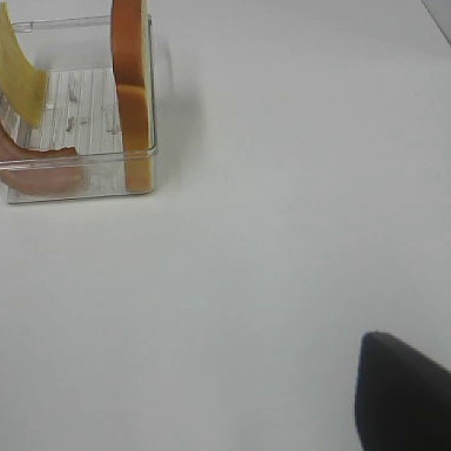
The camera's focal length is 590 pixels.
Q: Compute the distance along the gripper's forward axis from the finger tips to the bread slice @ [130, 42]. (Unit: m) Format: JSON
A: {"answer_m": 0.297}
Q: In the camera on the hand, the bread slice @ [130, 42] is how much up or down from the gripper center line, in m? Format: JSON Positive means down.
A: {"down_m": -0.049}
Q: Work out how far left or right the bread slice @ [130, 42] is from the claw. (Unit: m) Format: JSON Use signs: + is right.
A: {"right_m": -0.013}
